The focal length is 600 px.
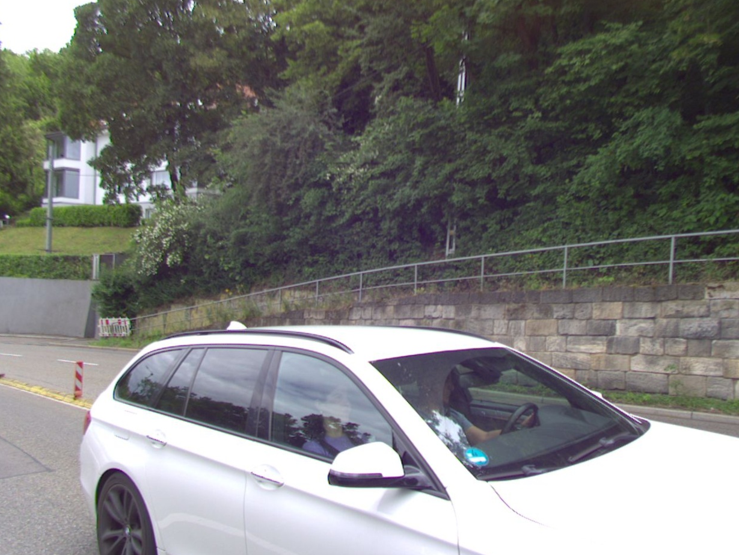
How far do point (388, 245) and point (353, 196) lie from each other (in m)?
1.80

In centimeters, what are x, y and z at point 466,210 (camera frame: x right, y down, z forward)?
(243, -160, 1493)

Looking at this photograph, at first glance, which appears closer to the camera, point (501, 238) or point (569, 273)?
point (569, 273)

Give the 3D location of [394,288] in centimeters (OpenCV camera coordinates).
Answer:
(73, 31, 1683)

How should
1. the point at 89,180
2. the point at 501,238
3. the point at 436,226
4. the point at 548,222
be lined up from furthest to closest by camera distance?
the point at 89,180 → the point at 436,226 → the point at 501,238 → the point at 548,222

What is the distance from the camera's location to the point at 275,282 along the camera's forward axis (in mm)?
21645

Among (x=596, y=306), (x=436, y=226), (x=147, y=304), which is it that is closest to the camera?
(x=596, y=306)

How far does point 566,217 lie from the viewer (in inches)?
513

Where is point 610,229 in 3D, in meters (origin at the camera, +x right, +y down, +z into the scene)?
(5.06, -0.97, 12.55)

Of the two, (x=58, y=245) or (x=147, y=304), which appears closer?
(x=147, y=304)

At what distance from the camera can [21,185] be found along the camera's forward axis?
5520 cm

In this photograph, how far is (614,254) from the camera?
12.5 metres

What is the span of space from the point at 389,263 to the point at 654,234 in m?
7.53

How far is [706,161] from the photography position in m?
11.1

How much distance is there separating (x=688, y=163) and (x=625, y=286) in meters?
2.85

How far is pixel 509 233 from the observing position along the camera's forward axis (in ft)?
47.0

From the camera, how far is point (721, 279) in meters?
9.77

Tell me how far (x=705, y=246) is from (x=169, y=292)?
21.7 m

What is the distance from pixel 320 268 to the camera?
64.9 ft

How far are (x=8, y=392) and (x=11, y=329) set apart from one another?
1009 inches

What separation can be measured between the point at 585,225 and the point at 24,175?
55.4 m

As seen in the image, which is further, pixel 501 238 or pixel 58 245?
pixel 58 245

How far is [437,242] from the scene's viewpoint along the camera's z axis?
54.9ft
